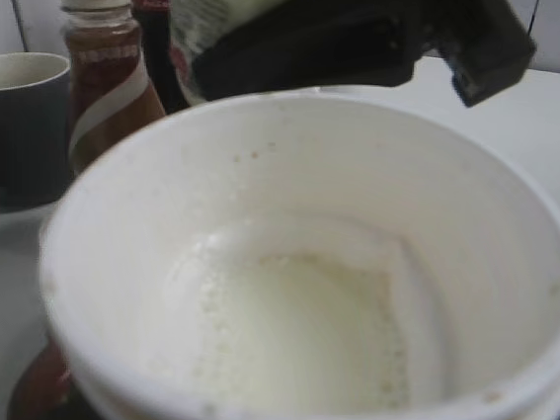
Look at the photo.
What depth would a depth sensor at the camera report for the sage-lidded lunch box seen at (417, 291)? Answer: sage-lidded lunch box not found
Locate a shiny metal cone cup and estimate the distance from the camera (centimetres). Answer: not in view
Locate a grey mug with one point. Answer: (15, 111)
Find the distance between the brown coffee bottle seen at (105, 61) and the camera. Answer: 23.3 cm
